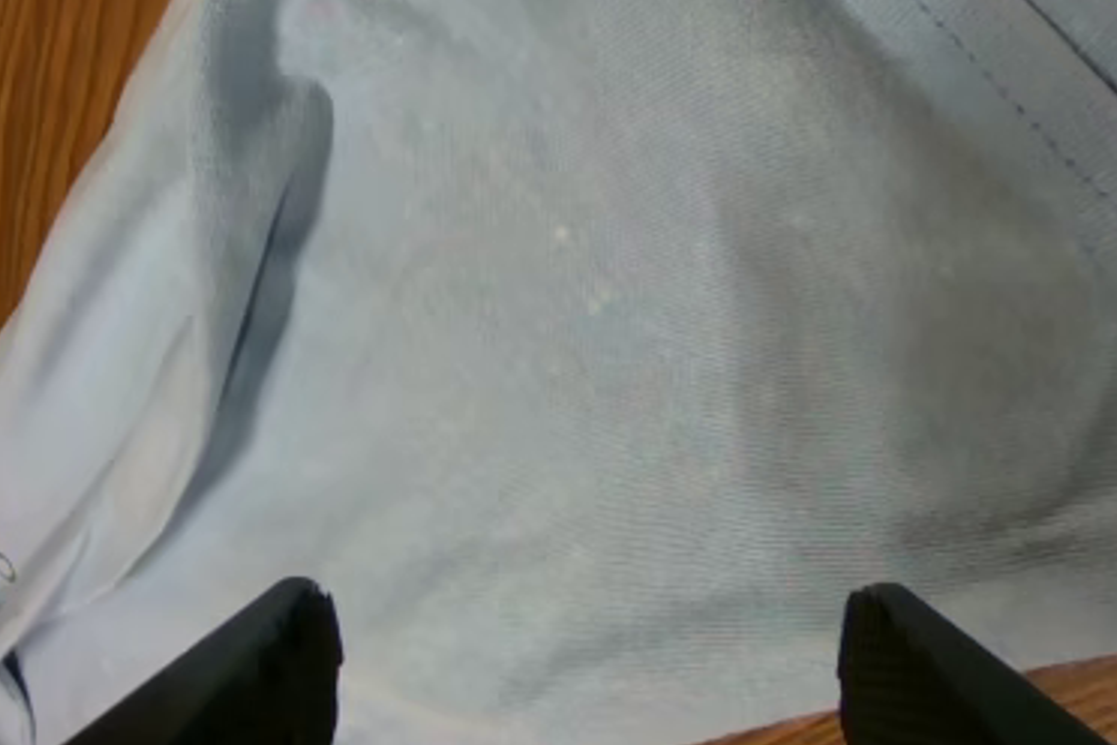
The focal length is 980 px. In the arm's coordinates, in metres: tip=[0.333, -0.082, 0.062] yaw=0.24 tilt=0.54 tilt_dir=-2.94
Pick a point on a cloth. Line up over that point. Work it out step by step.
Cloth: pixel (752, 217)
Going straight down, the gripper lands at: (826, 343)
Gap right in the image ≈ -0.013 m
Gap up in the image ≈ 0.018 m
Image right, in the arm's axes = (cos(yaw), sin(yaw)) = (cos(0.24), sin(0.24)) = (0.971, 0.238)
Image up, in the arm's axes = (-sin(yaw), cos(yaw)) = (-0.238, 0.971)
Move = gap right × image right + gap up × image up = -0.013 × (0.971, 0.238) + 0.018 × (-0.238, 0.971) = (-0.017, 0.014) m
New position = tip + move = (0.333, -0.082) + (-0.017, 0.014) = (0.316, -0.068) m
Distance to move = √((-0.017)² + 0.014²) = 0.022 m
Lined up to begin with (within 0.02 m)? 0.022 ≥ 0.02, so no
